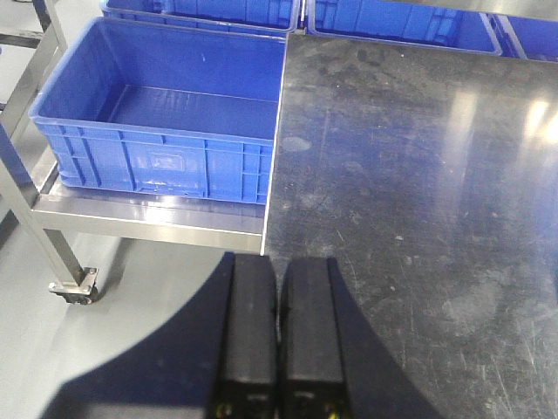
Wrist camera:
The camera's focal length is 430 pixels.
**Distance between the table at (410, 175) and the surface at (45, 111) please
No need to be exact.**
~63 centimetres

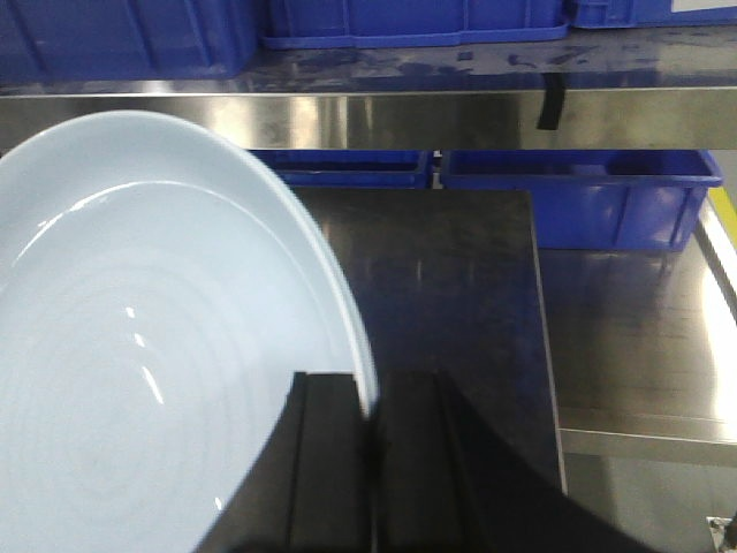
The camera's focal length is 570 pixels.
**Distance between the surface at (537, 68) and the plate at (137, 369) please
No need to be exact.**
~49 centimetres

